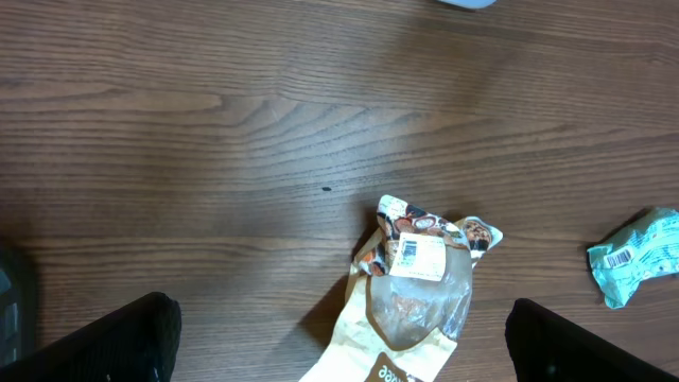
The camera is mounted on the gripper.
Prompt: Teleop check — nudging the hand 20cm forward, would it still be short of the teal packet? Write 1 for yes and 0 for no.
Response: 1

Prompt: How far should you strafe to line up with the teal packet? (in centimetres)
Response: 32.4 right

